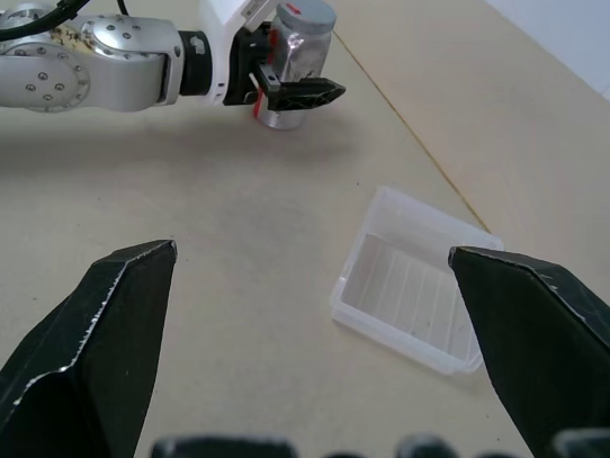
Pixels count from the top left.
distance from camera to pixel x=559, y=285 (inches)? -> 2.9in
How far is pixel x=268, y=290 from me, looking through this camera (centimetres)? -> 29.4cm
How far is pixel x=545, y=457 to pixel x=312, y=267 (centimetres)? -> 24.5cm
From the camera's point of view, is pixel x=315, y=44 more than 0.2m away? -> yes
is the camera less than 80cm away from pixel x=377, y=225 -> yes
